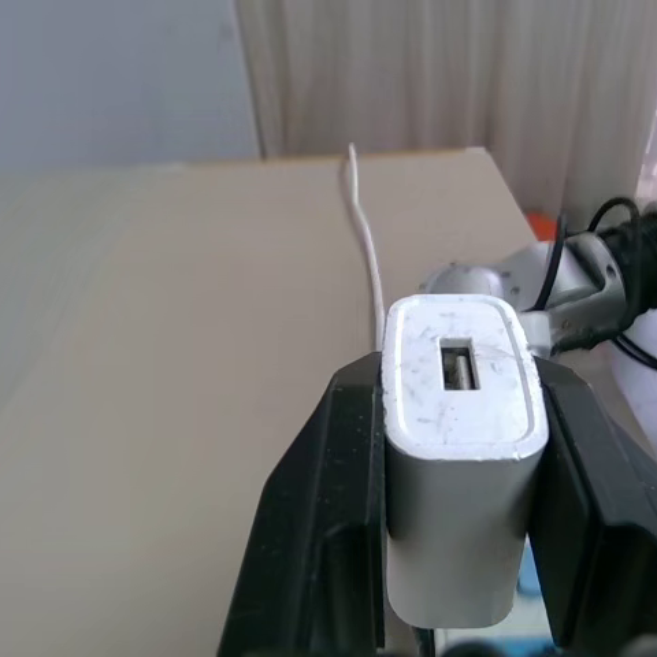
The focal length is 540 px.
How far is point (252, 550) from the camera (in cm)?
5.9
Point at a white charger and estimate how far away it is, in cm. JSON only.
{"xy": [457, 451], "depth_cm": 6.9}
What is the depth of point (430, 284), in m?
0.300
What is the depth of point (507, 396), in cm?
7.5
